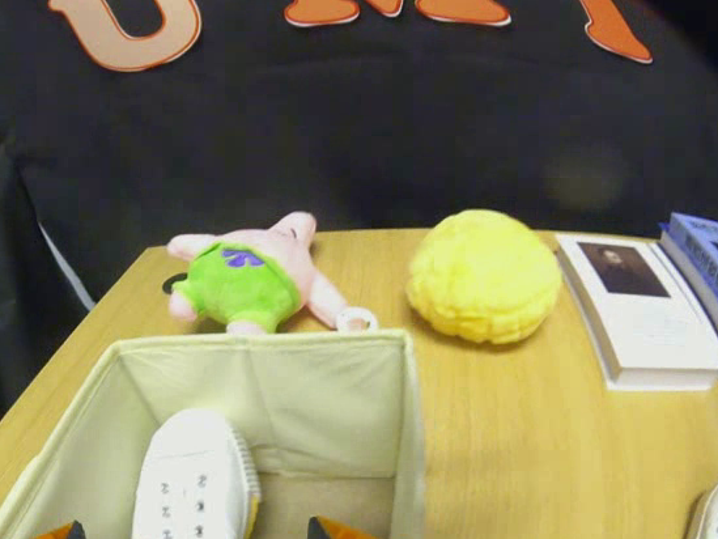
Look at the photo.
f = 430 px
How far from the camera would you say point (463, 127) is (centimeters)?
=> 70.3 centimeters.
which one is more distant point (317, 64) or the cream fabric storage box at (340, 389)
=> Point (317, 64).
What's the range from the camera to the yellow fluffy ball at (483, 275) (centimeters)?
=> 41.6 centimeters.
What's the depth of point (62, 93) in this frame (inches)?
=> 27.6 inches.
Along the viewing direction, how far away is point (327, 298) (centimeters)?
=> 51.0 centimeters.
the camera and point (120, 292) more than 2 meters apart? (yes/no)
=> No.
